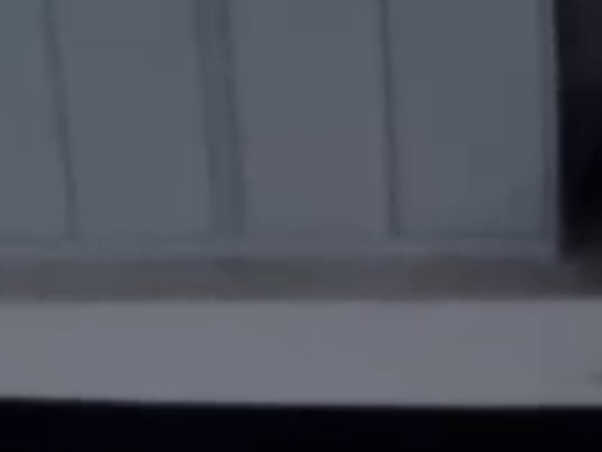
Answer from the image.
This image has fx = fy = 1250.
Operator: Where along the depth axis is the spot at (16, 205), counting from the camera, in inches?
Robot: 144.5in
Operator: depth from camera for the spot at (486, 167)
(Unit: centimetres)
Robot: 344.5cm
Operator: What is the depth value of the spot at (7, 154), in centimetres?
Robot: 362.9cm
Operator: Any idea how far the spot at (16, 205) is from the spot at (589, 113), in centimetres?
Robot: 176.5cm
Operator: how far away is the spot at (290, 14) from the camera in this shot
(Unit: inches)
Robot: 133.1in
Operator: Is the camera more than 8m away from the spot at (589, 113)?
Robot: No
